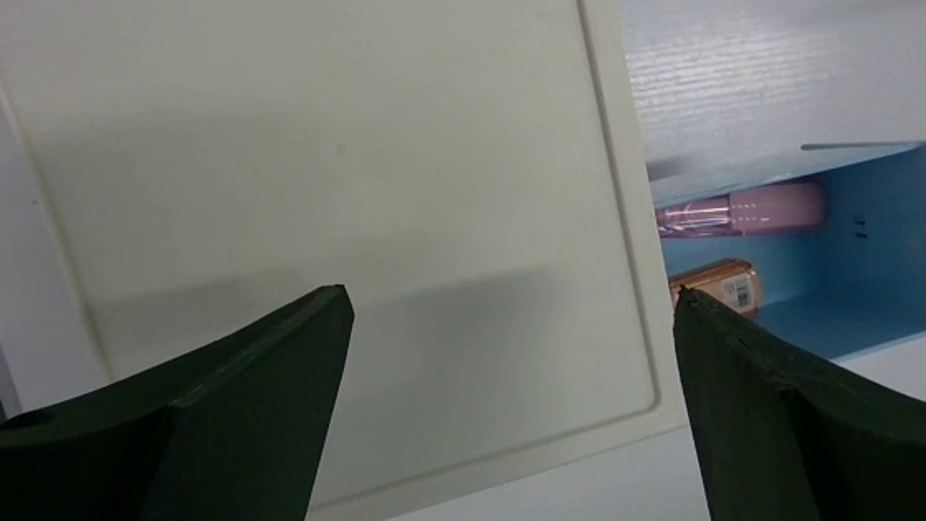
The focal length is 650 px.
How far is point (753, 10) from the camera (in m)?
0.370
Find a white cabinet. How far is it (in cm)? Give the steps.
Position in the image: (333, 123)
Endpoints: (43, 204), (628, 93)
Apparent size = √((628 − 43)² + (204 − 93)²) = 595 px
Physical size ≈ 16.6 cm
Distance = focal length × physical size ÷ apparent size = 650 × 16.6 ÷ 595 = 18.1 cm
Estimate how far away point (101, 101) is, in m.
0.171
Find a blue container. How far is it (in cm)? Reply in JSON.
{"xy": [893, 273], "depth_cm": 26.1}
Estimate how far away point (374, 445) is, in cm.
19.7
